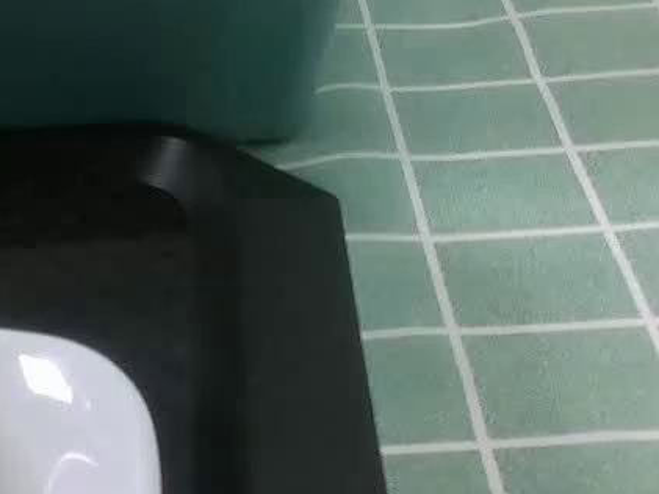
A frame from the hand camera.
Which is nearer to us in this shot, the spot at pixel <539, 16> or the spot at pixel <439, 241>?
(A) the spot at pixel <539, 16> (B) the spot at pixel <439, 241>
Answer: B
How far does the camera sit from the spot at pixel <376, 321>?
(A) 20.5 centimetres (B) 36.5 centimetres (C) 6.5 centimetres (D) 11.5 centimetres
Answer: B
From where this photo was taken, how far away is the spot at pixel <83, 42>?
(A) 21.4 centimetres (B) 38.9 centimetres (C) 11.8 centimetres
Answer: B
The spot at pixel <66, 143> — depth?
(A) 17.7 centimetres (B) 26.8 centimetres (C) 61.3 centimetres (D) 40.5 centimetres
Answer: D
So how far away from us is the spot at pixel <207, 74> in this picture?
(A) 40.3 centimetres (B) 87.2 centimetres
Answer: A
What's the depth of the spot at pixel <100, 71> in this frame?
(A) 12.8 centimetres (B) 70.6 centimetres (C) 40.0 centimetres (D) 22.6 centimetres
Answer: C
